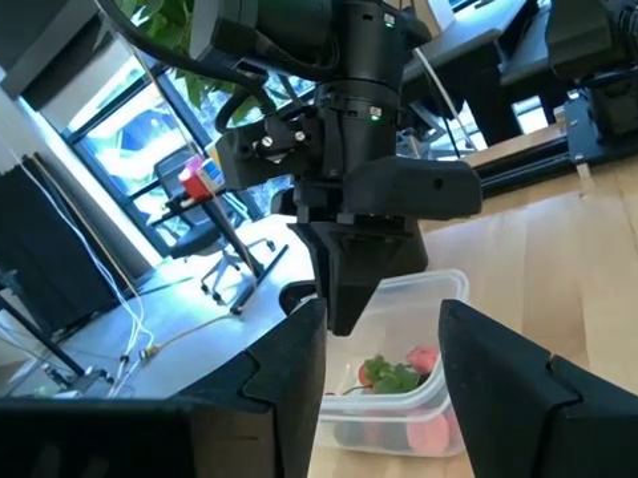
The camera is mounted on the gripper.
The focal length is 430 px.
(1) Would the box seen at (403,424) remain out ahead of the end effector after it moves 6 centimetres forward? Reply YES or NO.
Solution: YES.
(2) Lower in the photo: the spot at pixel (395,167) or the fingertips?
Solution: In the photo, the fingertips appear lower than the spot at pixel (395,167).
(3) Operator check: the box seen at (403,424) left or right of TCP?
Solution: Easy: right.
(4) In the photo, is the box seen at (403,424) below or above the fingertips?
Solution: The box seen at (403,424) appears below the fingertips in the photo.
